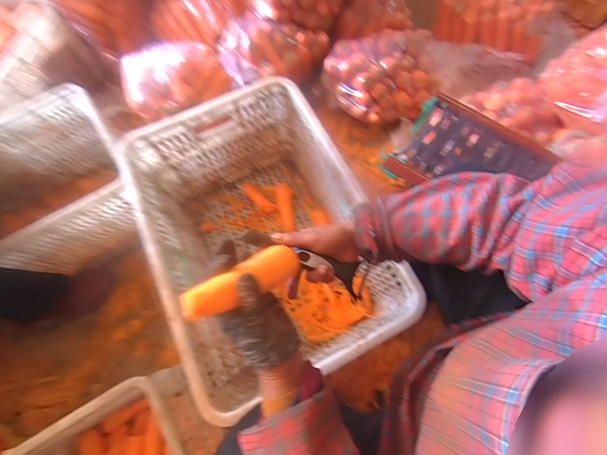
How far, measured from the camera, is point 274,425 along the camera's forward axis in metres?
0.28

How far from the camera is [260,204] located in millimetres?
857

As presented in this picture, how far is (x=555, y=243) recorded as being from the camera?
0.24 metres

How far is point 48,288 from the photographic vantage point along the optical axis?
0.72 metres

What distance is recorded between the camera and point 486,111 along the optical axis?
77.0 centimetres

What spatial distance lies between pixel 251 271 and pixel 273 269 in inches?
1.18

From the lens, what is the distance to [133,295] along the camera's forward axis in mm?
811

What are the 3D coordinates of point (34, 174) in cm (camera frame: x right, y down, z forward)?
(-80.7, -15.9, 83.2)

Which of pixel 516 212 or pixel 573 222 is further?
pixel 516 212

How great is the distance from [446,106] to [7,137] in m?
1.10

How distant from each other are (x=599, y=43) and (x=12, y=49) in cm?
140.5

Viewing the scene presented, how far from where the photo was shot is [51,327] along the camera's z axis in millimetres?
750

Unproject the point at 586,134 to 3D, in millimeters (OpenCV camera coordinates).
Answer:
(633, -210, 621)

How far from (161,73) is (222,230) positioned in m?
0.44

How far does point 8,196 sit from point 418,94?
1.29 meters

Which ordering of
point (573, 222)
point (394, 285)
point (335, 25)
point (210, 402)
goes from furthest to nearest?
point (335, 25) → point (394, 285) → point (210, 402) → point (573, 222)

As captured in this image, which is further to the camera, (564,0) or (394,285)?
(564,0)

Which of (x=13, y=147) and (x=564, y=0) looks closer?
(x=13, y=147)

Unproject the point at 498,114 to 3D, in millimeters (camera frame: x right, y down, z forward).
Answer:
(527, -305, 747)

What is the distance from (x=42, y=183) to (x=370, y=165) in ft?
3.41

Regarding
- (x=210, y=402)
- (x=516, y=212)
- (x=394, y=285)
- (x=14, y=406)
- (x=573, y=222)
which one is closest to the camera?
(x=573, y=222)

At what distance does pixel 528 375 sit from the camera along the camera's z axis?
0.520ft

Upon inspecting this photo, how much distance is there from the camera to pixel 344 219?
68.4cm
